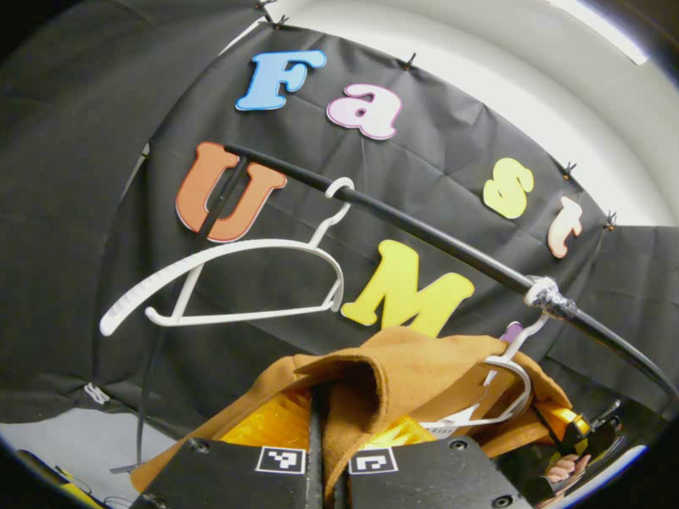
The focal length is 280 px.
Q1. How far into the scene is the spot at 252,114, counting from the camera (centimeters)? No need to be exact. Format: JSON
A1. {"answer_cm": 71}

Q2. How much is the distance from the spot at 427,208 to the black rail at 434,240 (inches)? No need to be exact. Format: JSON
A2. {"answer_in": 23}

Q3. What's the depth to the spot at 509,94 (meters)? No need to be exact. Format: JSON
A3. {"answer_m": 0.77}

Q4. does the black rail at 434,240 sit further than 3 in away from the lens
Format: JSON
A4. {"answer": true}

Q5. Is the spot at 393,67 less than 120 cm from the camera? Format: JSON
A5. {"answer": true}

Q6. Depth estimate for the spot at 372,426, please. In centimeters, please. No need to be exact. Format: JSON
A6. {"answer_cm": 7}

